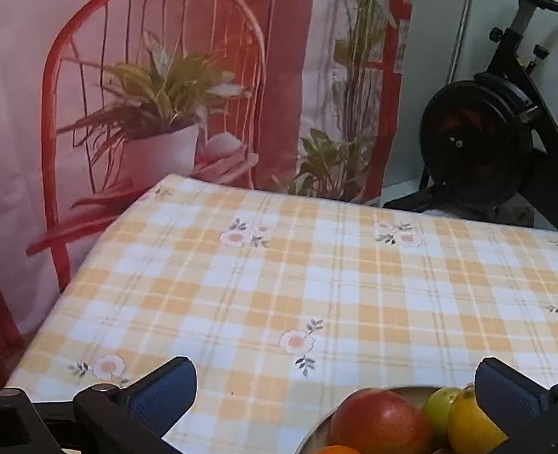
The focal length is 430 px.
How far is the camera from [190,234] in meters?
0.517

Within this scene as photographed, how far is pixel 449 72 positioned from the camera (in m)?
1.629

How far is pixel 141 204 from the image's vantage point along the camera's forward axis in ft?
1.914

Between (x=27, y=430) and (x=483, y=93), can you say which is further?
(x=483, y=93)

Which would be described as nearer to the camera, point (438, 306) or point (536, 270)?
point (438, 306)

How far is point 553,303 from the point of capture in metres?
0.422

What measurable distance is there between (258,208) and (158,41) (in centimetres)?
28.9

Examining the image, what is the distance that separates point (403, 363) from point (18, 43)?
556 mm

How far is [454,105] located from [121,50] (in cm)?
124.2

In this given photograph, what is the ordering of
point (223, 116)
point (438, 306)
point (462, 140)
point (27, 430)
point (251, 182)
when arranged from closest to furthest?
1. point (27, 430)
2. point (438, 306)
3. point (223, 116)
4. point (251, 182)
5. point (462, 140)

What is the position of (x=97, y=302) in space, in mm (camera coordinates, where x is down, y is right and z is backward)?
(72, -185, -406)

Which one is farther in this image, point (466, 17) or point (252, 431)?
point (466, 17)

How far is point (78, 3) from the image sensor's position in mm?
459

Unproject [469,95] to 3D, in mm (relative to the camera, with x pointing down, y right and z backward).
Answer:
(-471, 649, -1361)

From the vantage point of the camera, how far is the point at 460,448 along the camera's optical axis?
0.211 metres

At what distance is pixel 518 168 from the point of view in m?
1.290

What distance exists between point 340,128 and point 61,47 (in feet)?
2.179

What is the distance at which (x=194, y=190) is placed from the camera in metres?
0.620

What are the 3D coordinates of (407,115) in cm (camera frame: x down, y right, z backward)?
(-44.3, 49.4, -161.6)

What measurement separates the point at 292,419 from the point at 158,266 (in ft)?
0.772

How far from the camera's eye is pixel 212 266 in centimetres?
46.4

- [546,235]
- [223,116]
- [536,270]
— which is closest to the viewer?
[536,270]

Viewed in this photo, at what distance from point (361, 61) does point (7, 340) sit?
0.898m
